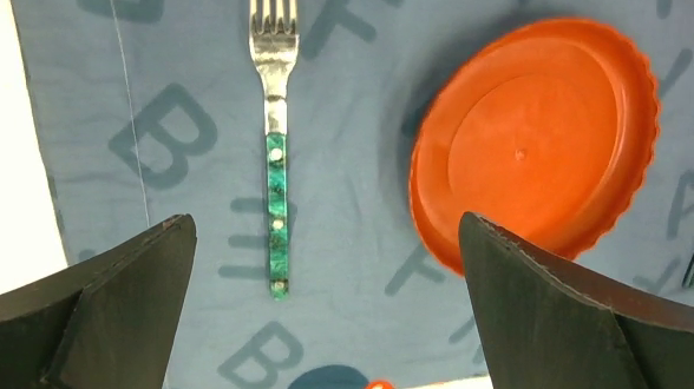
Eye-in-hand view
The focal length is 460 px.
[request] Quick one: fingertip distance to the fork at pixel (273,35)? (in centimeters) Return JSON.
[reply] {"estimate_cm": 13.6}
